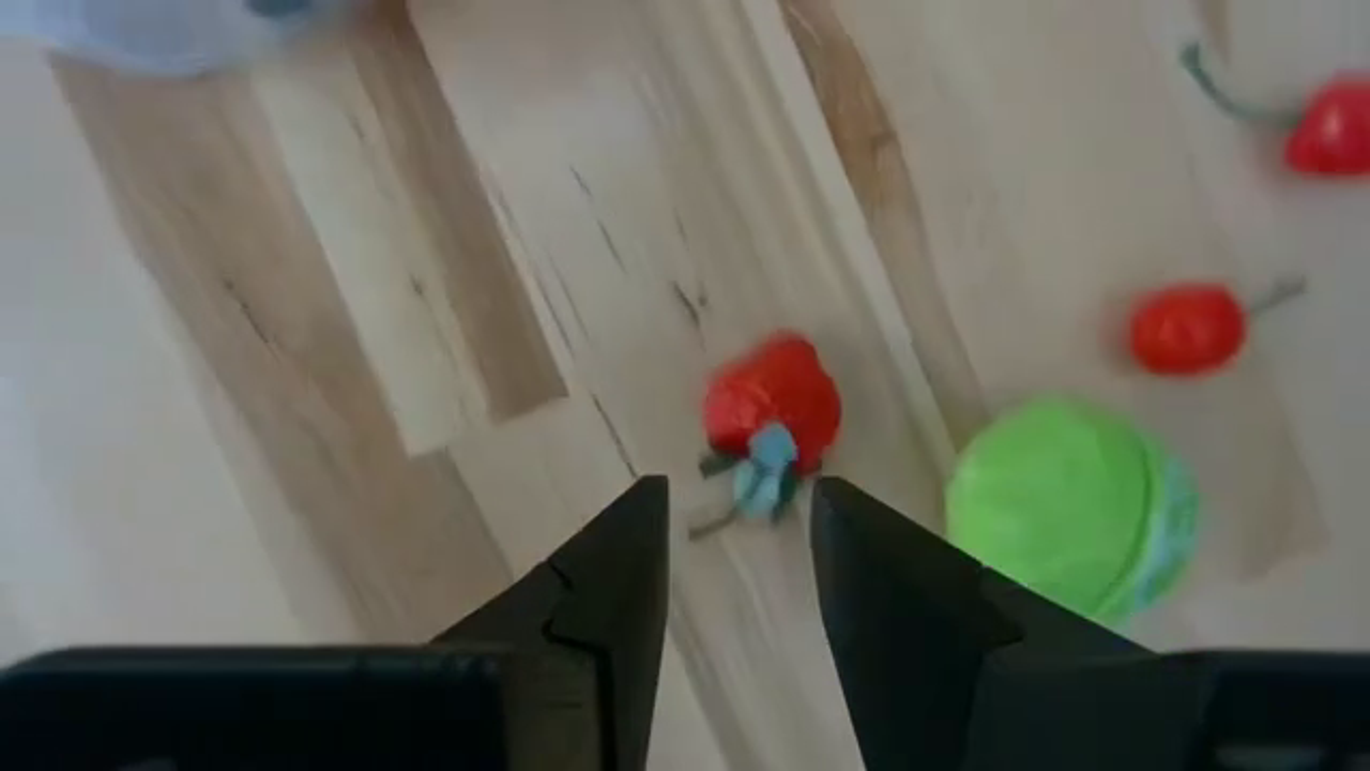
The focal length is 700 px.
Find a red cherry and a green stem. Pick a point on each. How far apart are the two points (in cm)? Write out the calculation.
Red cherry: at (1191, 313), depth ≈ 16.3 cm
Green stem: at (1249, 114), depth ≈ 18.3 cm
Offset in the image plane ≈ 6.3 cm
Depth offset = 18.3 - 16.3 = 2.0 cm
Distance = √(offset in the image plane² + depth offset²) = √(6.3² + 2.0²) = 6.6 cm
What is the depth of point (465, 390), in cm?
17.7
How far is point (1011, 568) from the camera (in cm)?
15.0
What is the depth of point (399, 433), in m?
0.177
